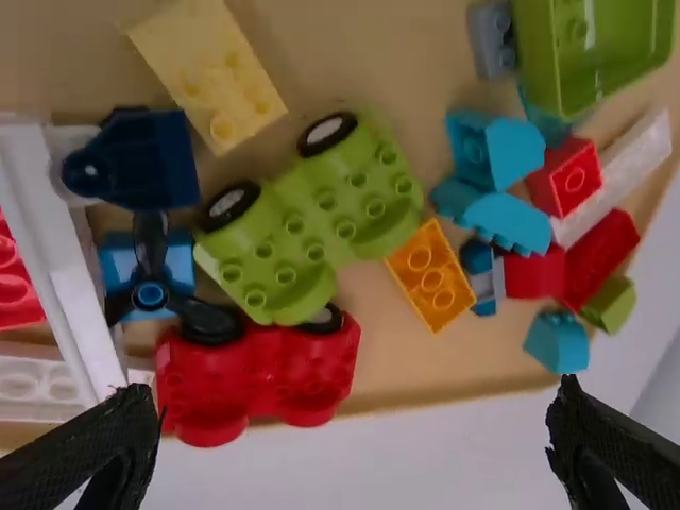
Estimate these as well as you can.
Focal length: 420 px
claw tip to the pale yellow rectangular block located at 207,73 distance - 4.6 inches
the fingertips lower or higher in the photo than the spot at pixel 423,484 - higher
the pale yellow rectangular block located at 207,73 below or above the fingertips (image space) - above
